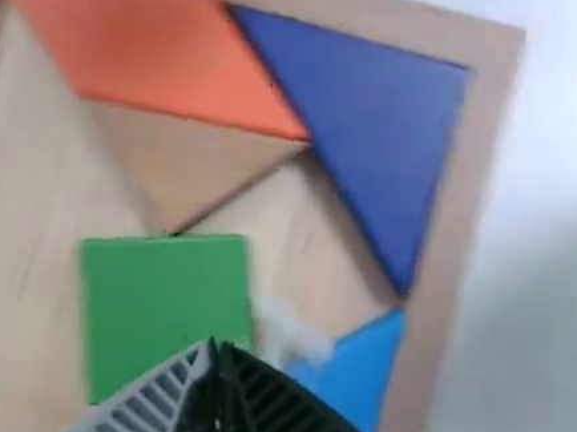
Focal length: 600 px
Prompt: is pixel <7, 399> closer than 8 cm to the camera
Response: No.

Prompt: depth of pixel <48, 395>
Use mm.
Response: 129 mm from the camera.

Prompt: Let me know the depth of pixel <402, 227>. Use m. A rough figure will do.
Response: Depth: 0.12 m.

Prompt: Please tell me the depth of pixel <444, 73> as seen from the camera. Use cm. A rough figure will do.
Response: 12 cm or so.

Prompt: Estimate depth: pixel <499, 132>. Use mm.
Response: Maybe 122 mm.

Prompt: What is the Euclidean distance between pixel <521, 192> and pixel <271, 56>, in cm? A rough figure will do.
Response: About 6 cm, straight-line.

